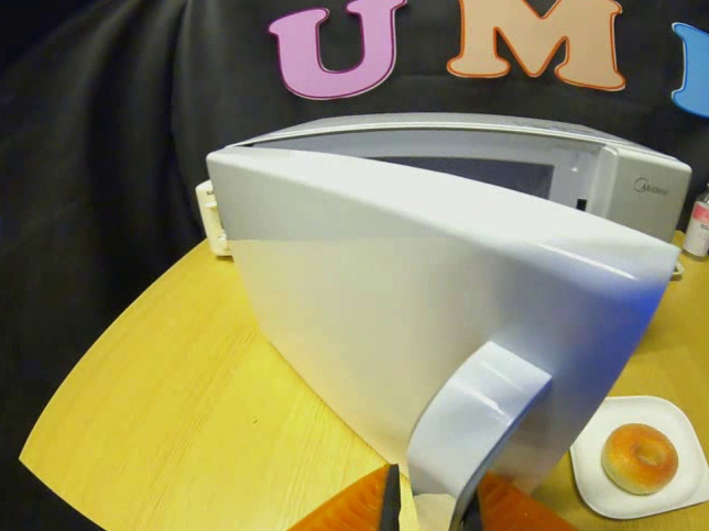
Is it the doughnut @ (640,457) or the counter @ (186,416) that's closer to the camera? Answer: The doughnut.
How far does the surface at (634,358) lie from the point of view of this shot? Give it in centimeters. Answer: Approximately 28.3 centimeters.
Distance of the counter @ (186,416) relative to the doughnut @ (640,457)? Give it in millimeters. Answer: Approximately 423 millimeters.
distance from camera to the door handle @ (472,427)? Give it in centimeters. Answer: Approximately 7.9 centimeters.
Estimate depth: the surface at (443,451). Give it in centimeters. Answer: Approximately 8.1 centimeters.
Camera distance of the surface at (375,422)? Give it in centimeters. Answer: Approximately 20.8 centimeters.
